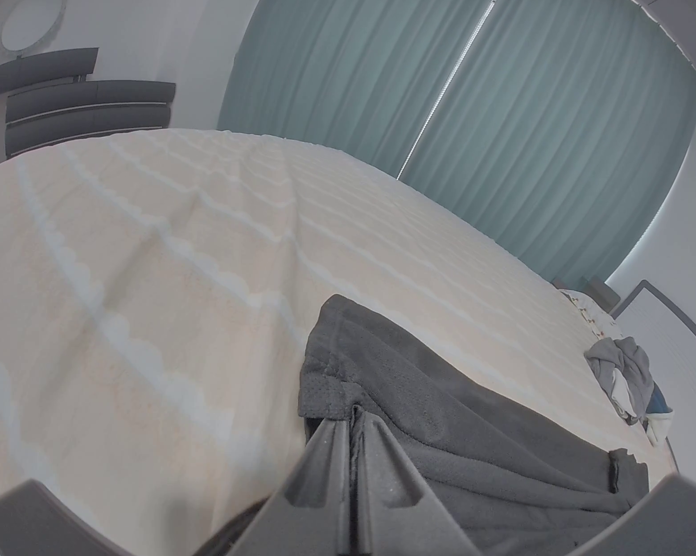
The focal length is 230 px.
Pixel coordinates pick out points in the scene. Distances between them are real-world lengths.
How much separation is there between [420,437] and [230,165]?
41.2 cm

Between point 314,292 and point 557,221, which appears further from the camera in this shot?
point 557,221

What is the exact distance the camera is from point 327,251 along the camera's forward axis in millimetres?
241

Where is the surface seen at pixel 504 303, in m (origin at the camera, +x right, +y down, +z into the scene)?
(0.287, 0.042, 0.370)

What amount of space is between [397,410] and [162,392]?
121 mm

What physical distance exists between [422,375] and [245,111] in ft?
7.08

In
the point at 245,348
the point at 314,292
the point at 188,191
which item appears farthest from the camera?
the point at 188,191

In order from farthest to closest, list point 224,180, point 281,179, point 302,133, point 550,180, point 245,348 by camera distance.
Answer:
point 302,133 > point 550,180 > point 281,179 > point 224,180 > point 245,348

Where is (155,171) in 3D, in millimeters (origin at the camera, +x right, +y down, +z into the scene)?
(-249, -143, 235)

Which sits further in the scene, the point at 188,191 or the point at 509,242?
the point at 509,242

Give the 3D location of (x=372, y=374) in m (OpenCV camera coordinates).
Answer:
(0.014, 0.056, 0.126)

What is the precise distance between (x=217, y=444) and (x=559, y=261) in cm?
193.8

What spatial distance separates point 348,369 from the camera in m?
0.12

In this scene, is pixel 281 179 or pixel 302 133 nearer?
pixel 281 179

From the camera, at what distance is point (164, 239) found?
152 millimetres

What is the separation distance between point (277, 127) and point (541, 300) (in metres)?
1.89

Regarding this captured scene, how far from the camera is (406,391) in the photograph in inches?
4.94

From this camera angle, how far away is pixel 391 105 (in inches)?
49.15

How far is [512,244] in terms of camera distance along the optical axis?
1.34 metres

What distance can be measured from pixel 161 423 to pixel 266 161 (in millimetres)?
469

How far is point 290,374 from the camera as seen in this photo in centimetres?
11.7

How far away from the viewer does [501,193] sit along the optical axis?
4.095 feet

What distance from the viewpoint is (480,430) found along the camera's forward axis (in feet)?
0.41
